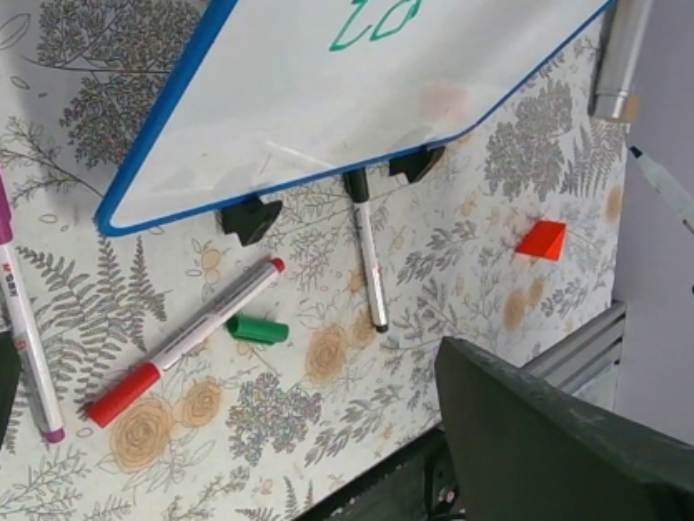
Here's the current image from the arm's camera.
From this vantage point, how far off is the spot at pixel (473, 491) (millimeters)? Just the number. 130
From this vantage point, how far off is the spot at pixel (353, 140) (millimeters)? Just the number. 384
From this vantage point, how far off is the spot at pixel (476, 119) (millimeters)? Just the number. 486
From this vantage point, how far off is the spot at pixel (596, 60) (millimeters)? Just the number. 713
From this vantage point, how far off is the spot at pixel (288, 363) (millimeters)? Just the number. 447
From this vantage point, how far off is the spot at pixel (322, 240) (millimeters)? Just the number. 450
